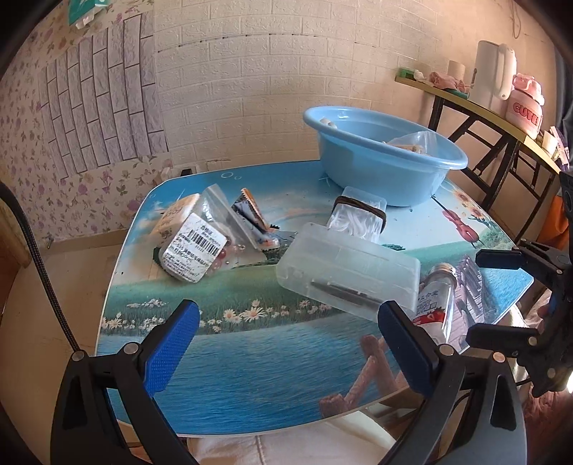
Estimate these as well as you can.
In this image, the depth of the surface at [183, 65] is roughly 19.1 in.
The image puts the surface at [390, 151] at a depth of 7.2 in.
The surface at [288, 321] sits 6.3 in from the camera.
From the viewpoint, the surface at [453, 141] is farther than the surface at [433, 155] by approximately 13.0 in.
When the surface at [160, 97] and the surface at [122, 277] are compared by camera distance, the farther is the surface at [160, 97].
The distance separating the surface at [160, 97] and the surface at [433, 155] is roughly 31.7 in.
